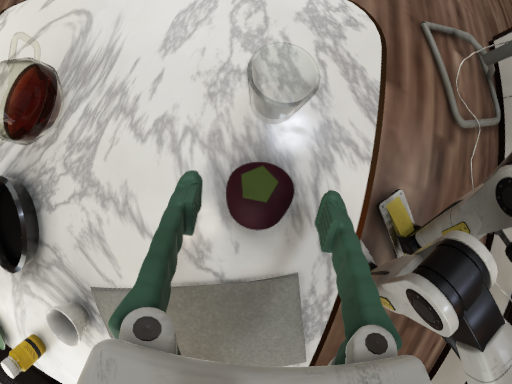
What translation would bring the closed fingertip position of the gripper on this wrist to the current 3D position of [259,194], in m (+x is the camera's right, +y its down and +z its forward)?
(-0.001, -0.005, -0.003)

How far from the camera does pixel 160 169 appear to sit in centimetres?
21.9

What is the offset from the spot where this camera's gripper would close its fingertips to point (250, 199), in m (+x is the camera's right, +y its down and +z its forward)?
(-0.008, -0.001, 0.000)

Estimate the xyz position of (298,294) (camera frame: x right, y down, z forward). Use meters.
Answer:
(0.044, 0.106, 0.229)

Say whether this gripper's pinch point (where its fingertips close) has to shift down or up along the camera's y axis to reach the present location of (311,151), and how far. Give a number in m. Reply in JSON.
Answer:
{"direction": "up", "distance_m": 0.046}

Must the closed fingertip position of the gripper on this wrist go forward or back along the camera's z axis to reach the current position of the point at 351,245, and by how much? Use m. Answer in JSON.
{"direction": "back", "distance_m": 0.055}

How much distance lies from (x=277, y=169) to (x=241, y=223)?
52 millimetres

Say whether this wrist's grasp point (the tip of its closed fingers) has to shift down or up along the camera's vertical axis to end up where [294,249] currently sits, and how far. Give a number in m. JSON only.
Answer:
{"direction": "down", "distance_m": 0.050}

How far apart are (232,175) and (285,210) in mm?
51

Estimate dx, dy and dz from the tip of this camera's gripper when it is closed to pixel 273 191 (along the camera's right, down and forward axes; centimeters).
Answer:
(0.9, -0.7, 0.0)

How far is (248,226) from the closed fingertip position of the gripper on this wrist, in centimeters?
2.8

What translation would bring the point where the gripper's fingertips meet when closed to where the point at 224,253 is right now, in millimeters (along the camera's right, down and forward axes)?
(-35, 53, 50)

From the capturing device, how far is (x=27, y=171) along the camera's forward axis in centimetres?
20.9

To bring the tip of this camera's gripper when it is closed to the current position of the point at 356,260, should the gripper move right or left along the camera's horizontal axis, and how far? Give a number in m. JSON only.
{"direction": "right", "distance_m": 0.047}

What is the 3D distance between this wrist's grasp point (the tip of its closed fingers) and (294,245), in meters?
0.08

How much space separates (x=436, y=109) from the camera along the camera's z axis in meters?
0.67

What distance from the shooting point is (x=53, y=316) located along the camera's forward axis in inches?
7.49

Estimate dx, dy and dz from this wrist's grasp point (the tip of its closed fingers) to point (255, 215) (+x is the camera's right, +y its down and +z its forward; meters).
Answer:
(-0.004, 0.011, 0.005)

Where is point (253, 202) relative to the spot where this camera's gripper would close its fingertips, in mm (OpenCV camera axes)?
(-6, 1, 0)

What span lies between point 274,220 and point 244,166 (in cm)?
5.0
